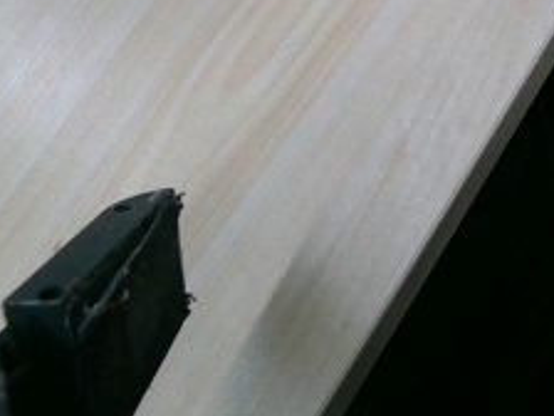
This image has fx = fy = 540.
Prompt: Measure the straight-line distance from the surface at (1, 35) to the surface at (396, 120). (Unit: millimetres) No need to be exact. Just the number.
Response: 141

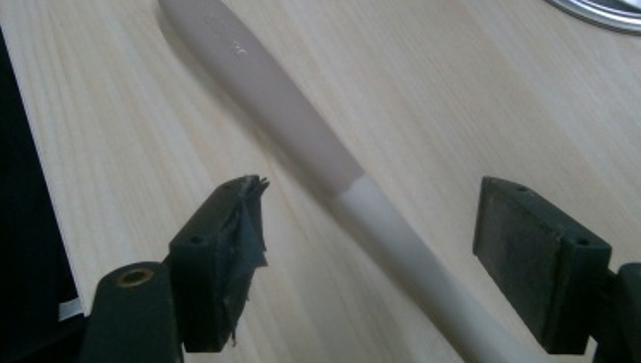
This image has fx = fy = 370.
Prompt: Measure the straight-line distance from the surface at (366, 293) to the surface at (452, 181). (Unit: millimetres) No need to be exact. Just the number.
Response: 56

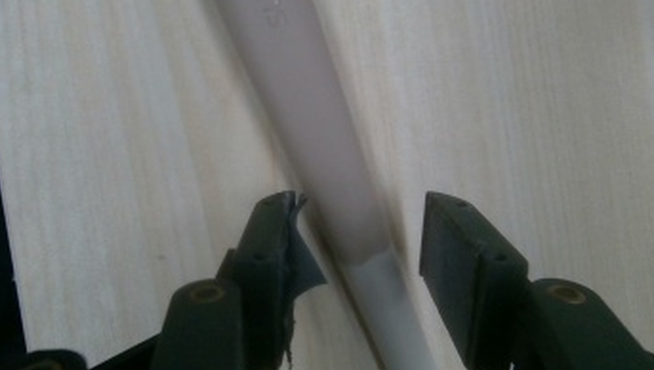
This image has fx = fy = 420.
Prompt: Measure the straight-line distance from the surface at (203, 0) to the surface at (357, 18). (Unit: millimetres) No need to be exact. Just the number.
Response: 44

